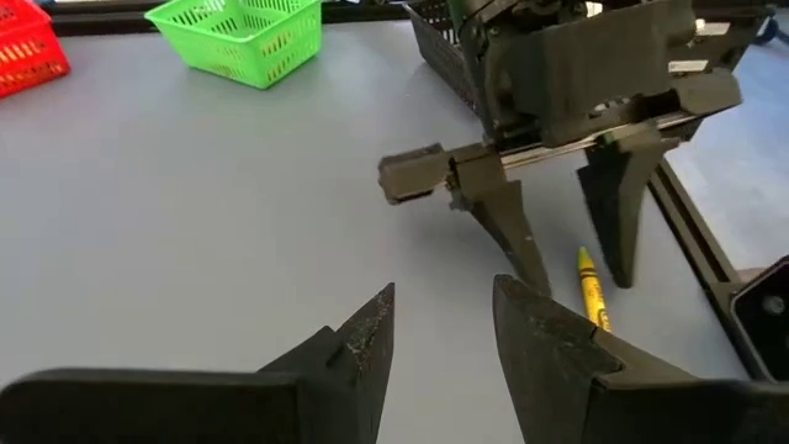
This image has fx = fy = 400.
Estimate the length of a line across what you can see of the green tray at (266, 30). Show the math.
Physical size ≈ 15.2 cm
Edge pixels: (171, 44), (319, 44)
Size in the image = 319 - 171 = 148 px
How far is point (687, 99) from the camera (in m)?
0.19
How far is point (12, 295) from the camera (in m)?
0.24
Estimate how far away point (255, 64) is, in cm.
36.5
